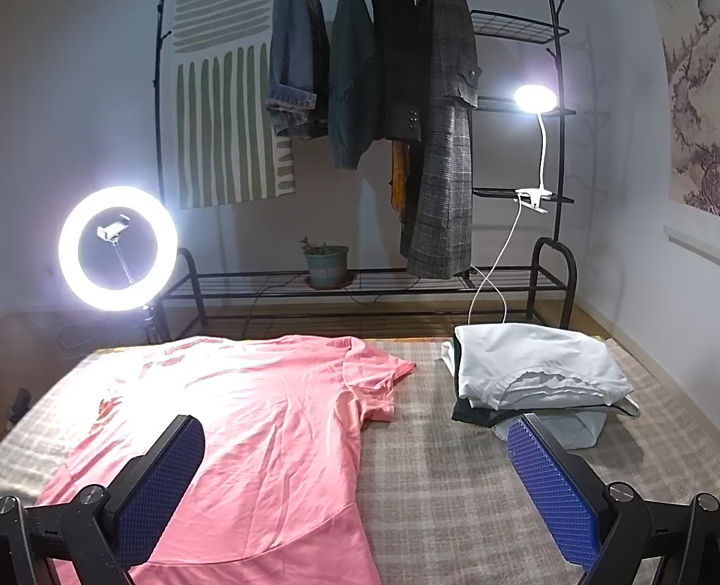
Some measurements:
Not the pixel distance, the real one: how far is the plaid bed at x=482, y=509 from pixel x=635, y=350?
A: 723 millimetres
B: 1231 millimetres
B

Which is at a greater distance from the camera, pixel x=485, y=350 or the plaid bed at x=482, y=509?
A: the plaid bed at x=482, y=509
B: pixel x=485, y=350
B

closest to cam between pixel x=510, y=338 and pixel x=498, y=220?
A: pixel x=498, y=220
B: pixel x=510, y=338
B

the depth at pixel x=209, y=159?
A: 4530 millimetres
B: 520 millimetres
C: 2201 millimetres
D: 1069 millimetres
D

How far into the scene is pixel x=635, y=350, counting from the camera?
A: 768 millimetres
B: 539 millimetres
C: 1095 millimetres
C

